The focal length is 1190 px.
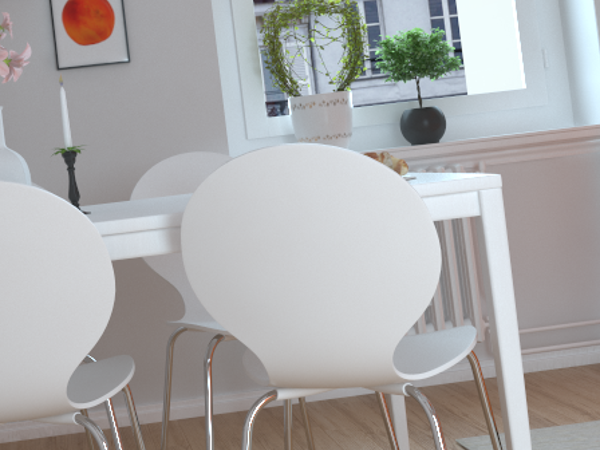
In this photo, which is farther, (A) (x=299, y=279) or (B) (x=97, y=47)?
(B) (x=97, y=47)

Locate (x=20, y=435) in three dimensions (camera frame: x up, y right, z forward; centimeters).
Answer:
(-69, -91, 386)

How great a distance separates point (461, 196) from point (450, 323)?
193cm

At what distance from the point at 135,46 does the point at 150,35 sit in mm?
62

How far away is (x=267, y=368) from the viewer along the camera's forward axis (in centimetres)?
210

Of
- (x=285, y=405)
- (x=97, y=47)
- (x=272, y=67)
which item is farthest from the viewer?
(x=272, y=67)

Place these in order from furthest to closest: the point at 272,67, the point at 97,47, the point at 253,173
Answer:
the point at 272,67 → the point at 97,47 → the point at 253,173

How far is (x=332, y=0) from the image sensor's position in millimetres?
4082

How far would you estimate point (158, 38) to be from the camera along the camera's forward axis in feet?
12.8

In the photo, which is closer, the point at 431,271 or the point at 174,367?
the point at 431,271

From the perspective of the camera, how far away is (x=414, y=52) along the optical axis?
4073 mm

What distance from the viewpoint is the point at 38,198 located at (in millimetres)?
1899

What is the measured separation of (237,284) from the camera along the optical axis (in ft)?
6.67

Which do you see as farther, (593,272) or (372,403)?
(593,272)

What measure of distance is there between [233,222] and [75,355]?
35 cm

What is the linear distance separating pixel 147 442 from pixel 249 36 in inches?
56.2

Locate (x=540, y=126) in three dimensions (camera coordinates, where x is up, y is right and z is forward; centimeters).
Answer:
(36, 85, 439)

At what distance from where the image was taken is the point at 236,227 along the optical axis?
198 cm

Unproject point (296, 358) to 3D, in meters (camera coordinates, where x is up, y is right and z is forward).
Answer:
(-0.22, -0.01, 2.07)

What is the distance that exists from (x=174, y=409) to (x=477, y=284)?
1.07 m

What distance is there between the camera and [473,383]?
4109mm

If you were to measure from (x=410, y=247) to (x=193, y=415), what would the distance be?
7.13 feet

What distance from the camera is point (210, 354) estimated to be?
2706 millimetres
